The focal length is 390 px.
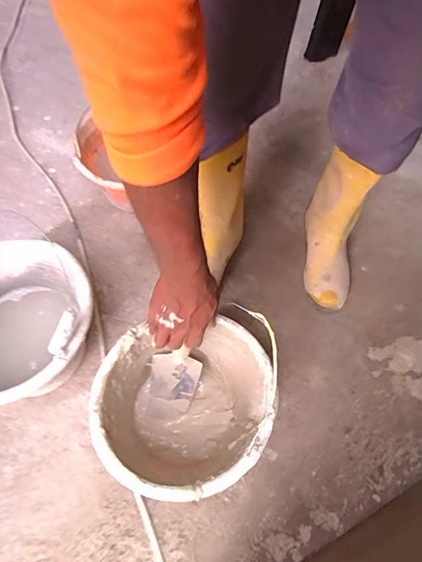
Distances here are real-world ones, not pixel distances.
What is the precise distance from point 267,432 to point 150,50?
0.505 m

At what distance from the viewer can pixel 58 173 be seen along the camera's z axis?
998mm

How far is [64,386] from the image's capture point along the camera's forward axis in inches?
30.40

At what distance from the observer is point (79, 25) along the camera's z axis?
0.257 meters

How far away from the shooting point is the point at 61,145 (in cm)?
104.0

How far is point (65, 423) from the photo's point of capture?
74.1cm

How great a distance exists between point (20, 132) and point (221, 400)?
2.859 ft

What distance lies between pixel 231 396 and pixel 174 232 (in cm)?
43.0

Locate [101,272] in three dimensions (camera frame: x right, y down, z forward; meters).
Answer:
(-0.249, -0.019, 0.886)

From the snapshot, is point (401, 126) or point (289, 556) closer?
point (401, 126)

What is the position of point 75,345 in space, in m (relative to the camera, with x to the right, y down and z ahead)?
(-0.215, 0.103, 0.621)

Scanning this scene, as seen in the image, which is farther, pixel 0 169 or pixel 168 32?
pixel 0 169

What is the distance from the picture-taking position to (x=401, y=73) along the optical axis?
532mm

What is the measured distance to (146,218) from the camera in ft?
1.399

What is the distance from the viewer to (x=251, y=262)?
3.023 ft

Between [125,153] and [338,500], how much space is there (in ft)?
2.313

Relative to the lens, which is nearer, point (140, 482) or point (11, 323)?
point (140, 482)

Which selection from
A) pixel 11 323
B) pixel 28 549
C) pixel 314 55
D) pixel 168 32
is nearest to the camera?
pixel 168 32

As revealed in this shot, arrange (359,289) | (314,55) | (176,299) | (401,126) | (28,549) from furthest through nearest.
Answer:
(314,55) > (359,289) > (28,549) > (401,126) > (176,299)

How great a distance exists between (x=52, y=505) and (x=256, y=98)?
749 mm

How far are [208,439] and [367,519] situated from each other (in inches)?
12.26

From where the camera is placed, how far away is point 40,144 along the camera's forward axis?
1036 mm

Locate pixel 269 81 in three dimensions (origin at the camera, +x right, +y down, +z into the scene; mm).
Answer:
(85, -289, 564)
